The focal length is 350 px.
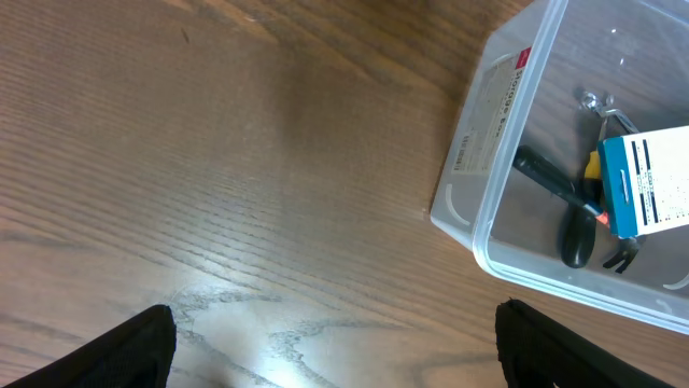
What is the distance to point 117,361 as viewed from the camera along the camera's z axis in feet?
0.225

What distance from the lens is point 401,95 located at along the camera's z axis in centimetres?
27.3

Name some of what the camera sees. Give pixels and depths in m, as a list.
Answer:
- container [490,174]: 0.190 m

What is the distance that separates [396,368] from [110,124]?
29.0 cm

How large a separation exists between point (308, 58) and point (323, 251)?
147mm

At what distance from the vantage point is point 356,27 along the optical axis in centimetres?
26.3

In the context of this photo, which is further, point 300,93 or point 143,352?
point 300,93

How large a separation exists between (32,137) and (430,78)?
287mm

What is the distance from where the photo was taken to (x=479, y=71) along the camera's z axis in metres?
0.279

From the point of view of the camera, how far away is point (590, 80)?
29.8 centimetres

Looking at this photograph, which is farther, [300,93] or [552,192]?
[552,192]

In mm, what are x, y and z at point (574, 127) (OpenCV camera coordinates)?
(196, -58, 300)

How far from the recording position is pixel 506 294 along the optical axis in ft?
1.006

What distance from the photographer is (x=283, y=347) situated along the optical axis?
0.911 feet

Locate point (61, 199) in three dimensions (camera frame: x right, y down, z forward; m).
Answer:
(-0.200, 0.003, 0.241)

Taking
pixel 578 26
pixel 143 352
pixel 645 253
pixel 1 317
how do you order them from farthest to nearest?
1. pixel 645 253
2. pixel 578 26
3. pixel 1 317
4. pixel 143 352

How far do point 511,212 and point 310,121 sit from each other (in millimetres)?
186

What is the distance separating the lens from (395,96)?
0.895 feet
